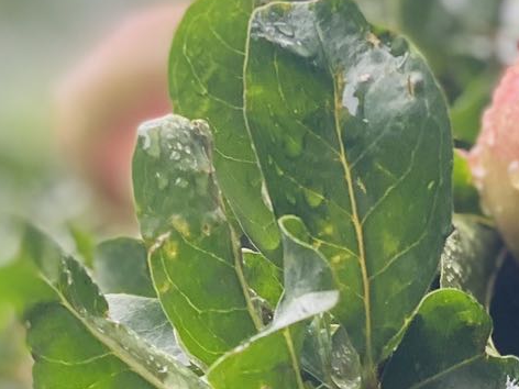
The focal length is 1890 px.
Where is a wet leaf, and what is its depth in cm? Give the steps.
Position in the image: (352, 157)
Edge pixels: (307, 3), (396, 335)
Span in the image = √((396 − 307)² + (335 − 3)²) = 344 px
Real span ≈ 5.7 cm
Distance = focal length × real span / span in the image = 1890 × 5.7 / 344 = 31.3 cm
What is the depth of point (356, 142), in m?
0.314
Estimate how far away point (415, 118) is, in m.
0.313
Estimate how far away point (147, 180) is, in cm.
31.1
